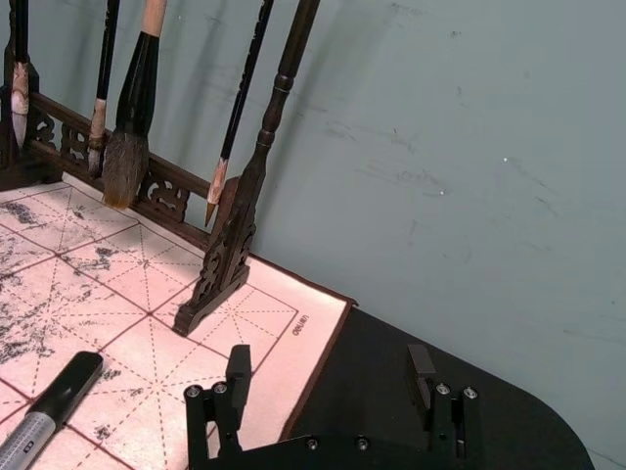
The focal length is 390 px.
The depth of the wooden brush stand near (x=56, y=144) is 435 millimeters.
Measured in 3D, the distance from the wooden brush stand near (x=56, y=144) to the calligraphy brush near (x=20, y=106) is 111 millimeters.
